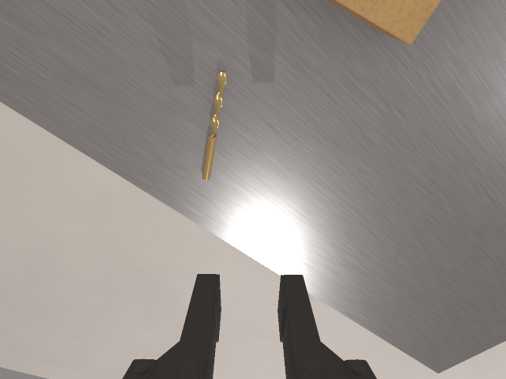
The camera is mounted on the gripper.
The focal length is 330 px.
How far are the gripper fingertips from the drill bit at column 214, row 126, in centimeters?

about 8.6 cm

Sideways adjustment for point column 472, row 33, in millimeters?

right by 107 mm

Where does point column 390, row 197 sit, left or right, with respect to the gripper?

right

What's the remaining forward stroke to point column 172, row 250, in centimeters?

about 7.1 cm

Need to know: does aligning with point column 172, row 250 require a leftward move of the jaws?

yes

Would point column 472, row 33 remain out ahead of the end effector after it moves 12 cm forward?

no

